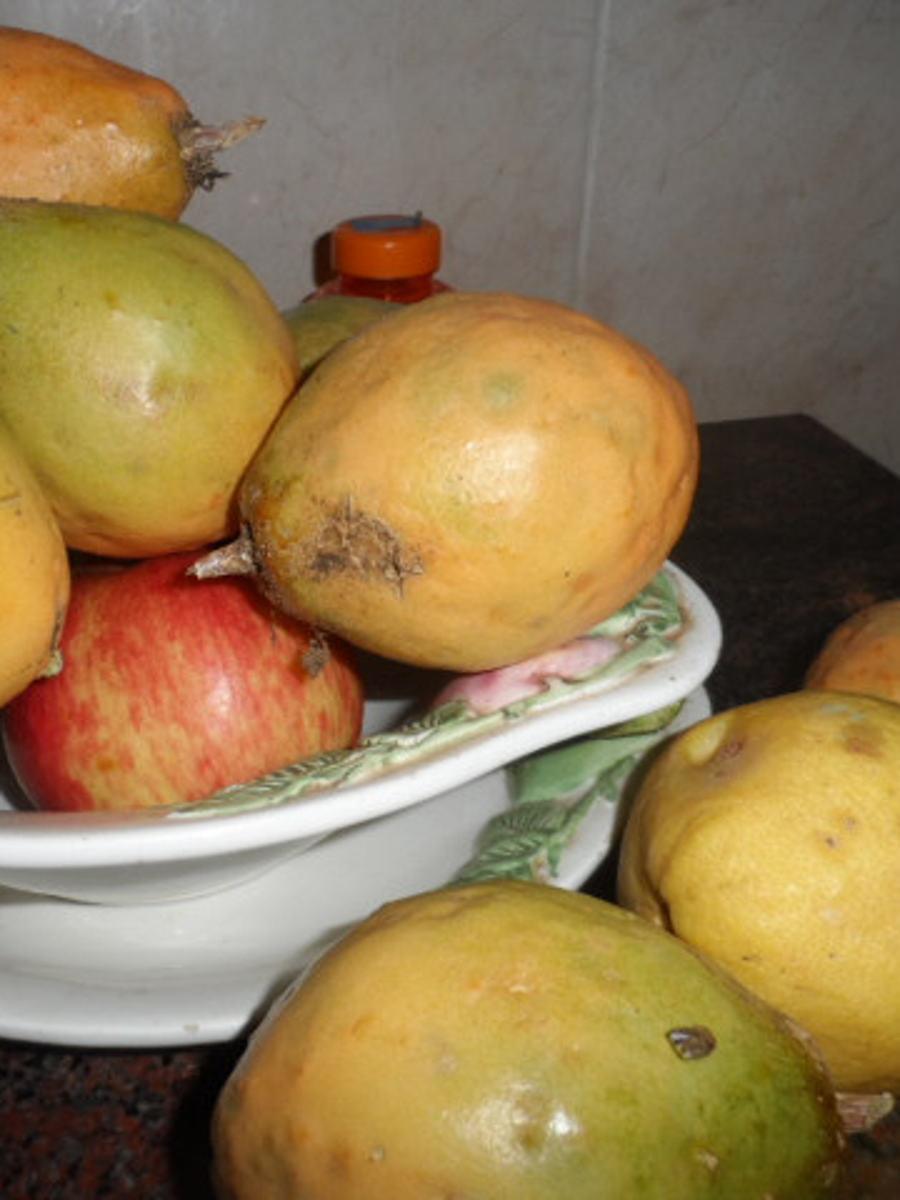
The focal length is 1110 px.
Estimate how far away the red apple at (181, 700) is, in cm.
23.6
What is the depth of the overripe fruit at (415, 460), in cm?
26.4
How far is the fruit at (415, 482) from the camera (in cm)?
26.4
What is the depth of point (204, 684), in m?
0.20
